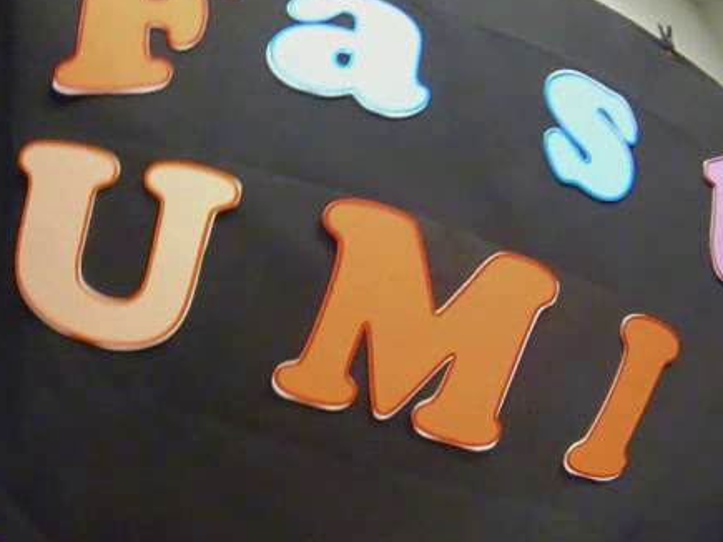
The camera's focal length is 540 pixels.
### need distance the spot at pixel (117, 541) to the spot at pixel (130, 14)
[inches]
37.9

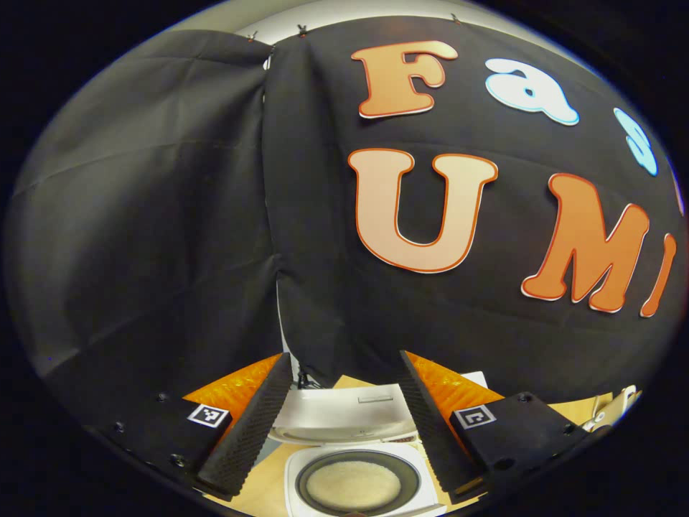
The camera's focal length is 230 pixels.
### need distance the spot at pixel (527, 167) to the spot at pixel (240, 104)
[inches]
30.4

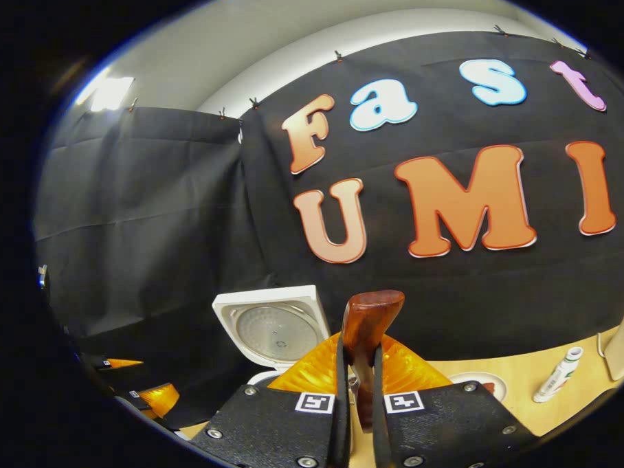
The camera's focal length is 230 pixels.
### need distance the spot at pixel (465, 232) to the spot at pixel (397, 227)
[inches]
8.2

